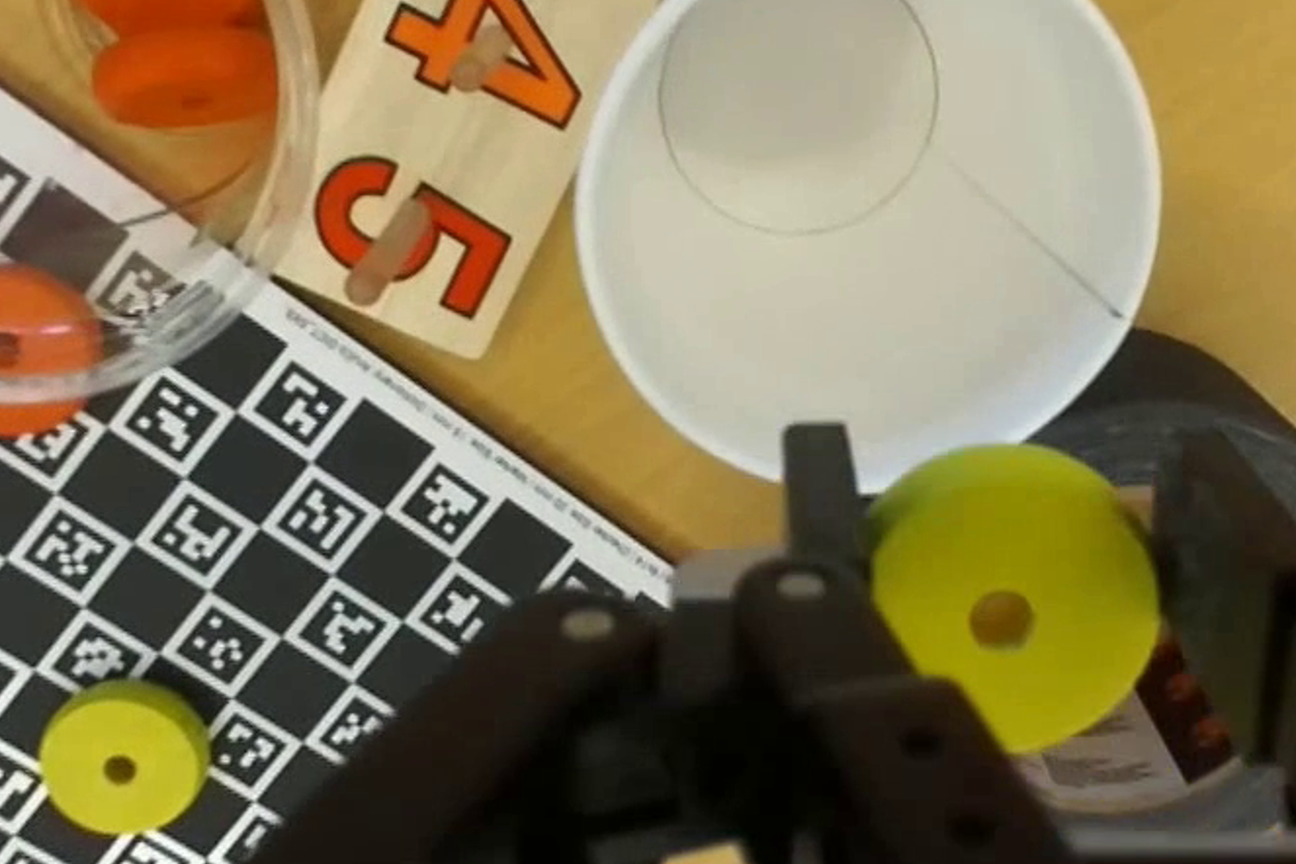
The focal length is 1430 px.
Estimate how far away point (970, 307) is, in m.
0.253
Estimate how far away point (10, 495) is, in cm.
31.9
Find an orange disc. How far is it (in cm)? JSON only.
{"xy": [10, 327], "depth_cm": 29.9}
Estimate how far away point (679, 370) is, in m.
0.221
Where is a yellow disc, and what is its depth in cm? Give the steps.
Position in the image: (1019, 601)
Endpoints: (936, 459), (1103, 714)
Span in the image = sqrt((1103 - 936)^2 + (714 - 459)^2) = 305 px
Physical span ≈ 3.5 cm
Distance from the camera = focal length * physical span / span in the image = 1430 * 3.5 / 305 = 16.4 cm
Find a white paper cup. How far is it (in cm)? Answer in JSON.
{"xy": [870, 171], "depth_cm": 31.2}
